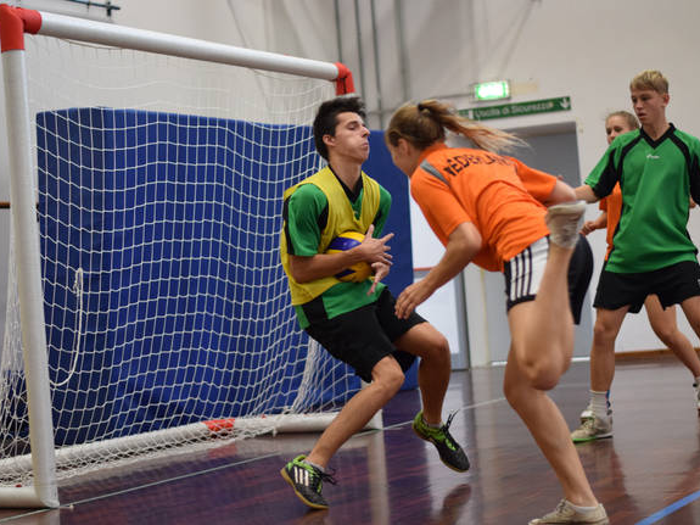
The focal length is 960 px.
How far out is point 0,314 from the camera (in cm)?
729

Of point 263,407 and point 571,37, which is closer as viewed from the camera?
point 263,407

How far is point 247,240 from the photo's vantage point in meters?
6.60

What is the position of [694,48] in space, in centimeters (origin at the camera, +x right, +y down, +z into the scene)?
(341, -212, 952)

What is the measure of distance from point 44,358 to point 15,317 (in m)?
0.85

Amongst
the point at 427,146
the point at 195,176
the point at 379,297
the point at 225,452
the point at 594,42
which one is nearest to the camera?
the point at 427,146

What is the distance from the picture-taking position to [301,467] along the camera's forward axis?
352 cm

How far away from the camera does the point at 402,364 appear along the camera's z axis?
3910 millimetres

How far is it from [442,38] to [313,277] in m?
7.10

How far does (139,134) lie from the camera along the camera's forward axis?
6.01 m

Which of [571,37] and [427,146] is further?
[571,37]

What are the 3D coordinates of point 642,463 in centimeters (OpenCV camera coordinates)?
(118, 81, 389)

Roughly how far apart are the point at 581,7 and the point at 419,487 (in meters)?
7.31

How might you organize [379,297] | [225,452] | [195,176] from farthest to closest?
[195,176]
[225,452]
[379,297]

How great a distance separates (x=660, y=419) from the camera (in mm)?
5098

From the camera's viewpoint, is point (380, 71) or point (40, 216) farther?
point (380, 71)

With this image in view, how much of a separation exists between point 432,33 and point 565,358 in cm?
813

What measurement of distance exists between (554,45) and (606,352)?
5.97 m

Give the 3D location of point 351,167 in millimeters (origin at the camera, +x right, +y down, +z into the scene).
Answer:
(5, -388, 3930)

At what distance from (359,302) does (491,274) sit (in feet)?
22.5

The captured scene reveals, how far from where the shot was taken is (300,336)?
22.3 feet

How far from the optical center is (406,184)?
8.04 metres

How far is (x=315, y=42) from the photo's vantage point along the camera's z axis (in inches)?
408
